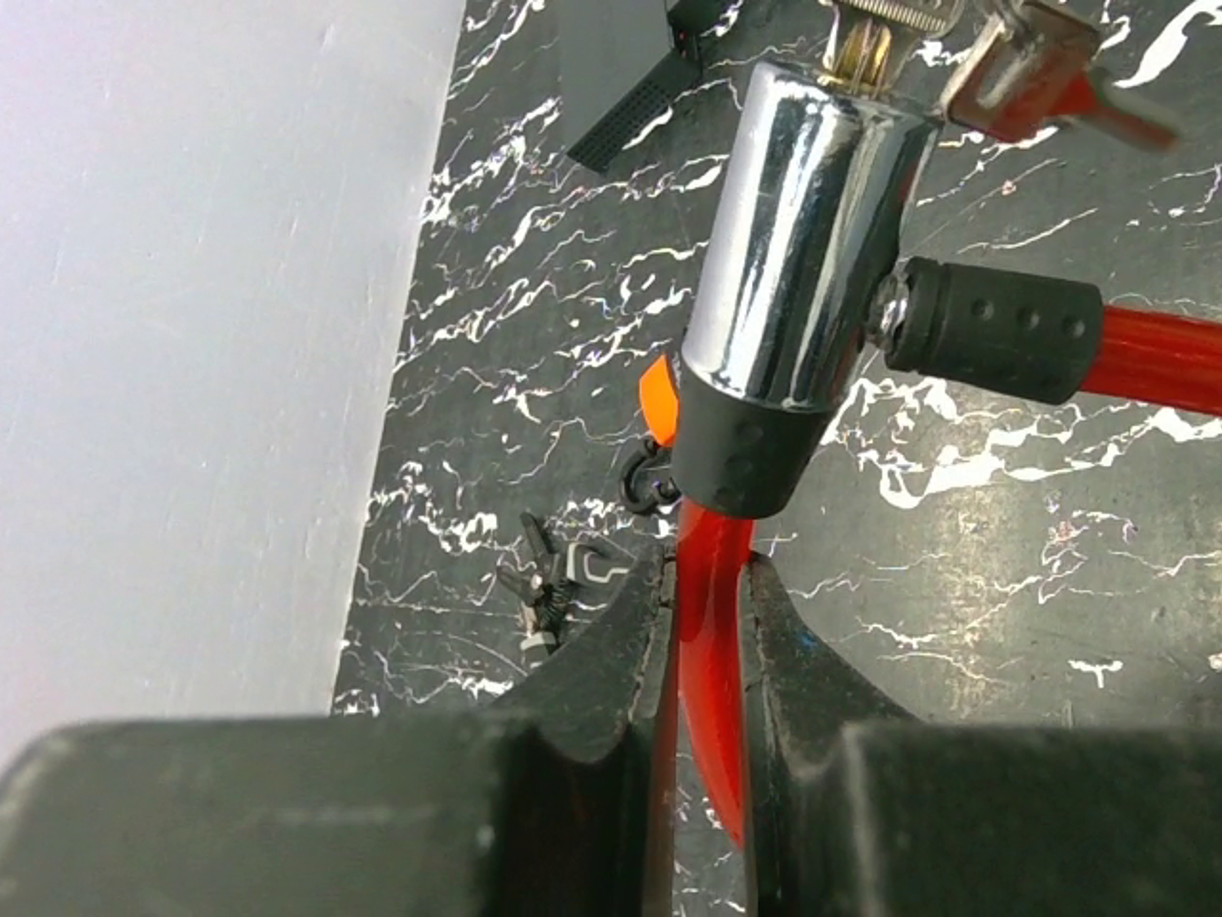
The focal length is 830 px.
**What's the overall length of the chrome cylinder (centimeters)? No need to be exact.**
4 cm

**What would you say the width of the chrome cylinder is (centimeters)? No need to be exact.**
2 cm

**Work out how far the chrome cylinder is from the camera's viewpoint. [centimeters] No need to be exact.**
10 cm

